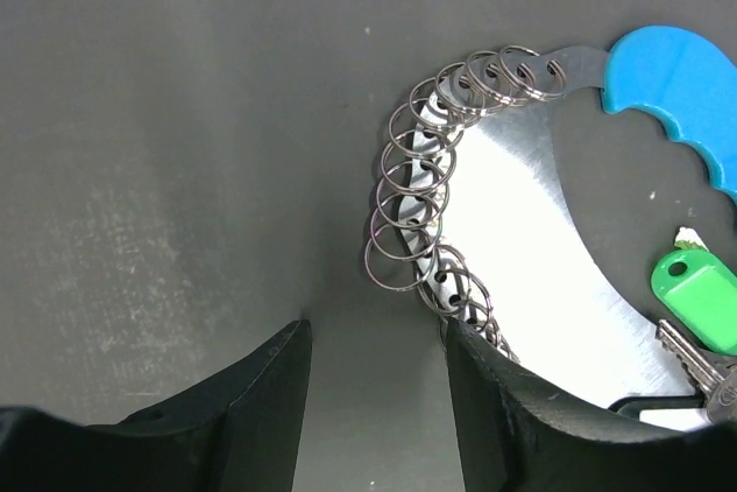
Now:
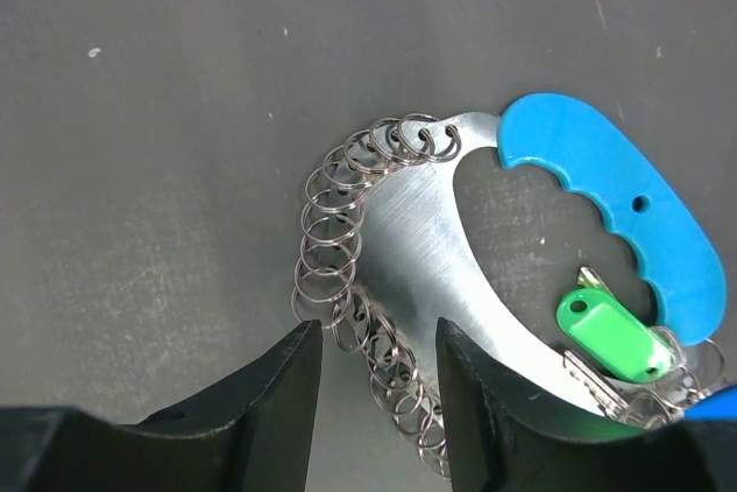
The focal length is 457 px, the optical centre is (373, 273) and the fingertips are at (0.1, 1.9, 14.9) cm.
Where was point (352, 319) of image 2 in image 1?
[433, 281]
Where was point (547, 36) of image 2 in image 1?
out of view
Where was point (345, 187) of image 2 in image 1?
[432, 128]
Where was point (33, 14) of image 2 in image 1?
out of view
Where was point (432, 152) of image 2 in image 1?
[531, 91]
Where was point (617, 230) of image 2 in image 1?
[726, 186]
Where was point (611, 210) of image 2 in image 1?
[722, 163]
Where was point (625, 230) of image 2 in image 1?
[735, 186]
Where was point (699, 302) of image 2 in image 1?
out of view
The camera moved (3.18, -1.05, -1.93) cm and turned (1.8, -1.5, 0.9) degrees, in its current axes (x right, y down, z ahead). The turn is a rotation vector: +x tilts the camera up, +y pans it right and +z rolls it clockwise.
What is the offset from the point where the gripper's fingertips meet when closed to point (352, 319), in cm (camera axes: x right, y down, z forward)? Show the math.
In image 1: (433, 281)
Lens distortion: small
Corrected for the turn = (433, 281) rotated by (-1.8, 1.5, -0.9) degrees = (446, 294)
Disparity in x = 446 - 352 = 94 px
Pixels from centre = 446 - 373 = 73 px
Depth = (focal length * move right - pixels from centre * move ahead) / disparity = (457 * 3.18 - 73 * (-1.93)) / 94 = (1453.26 - (-140.89)) / 94 = 1594.15 / 94 = 17.0 cm
Right of the camera = (x - centre x) * depth / focal length = (352 - 373) * 17.0 / 457 = -0.8 cm
Down from the camera = (y - centre y) * depth / focal length = (319 - 273) * 17.0 / 457 = 1.7 cm
From the fingertips = (right, down, depth) - fingertips = (-0.8, 1.7, 17.0) - (0.1, 1.9, 14.9) = (-0.9, -0.2, 2.1) cm
Between the fingers? maybe
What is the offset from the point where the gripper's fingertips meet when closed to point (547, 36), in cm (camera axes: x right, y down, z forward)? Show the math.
In image 1: out of view, so can't triangulate
Depth by eye: about 15.9 cm
Right of the camera = (x - centre x) * depth / focal length = (547 - 373) * 15.9 / 457 = 6.1 cm
Down from the camera = (y - centre y) * depth / focal length = (36 - 273) * 15.9 / 457 = -8.2 cm
From the fingertips = (right, down, depth) - fingertips = (6.1, -8.2, 15.9) - (0.1, 1.9, 14.9) = (6.0, -10.1, 1.0) cm
Between the fingers? no
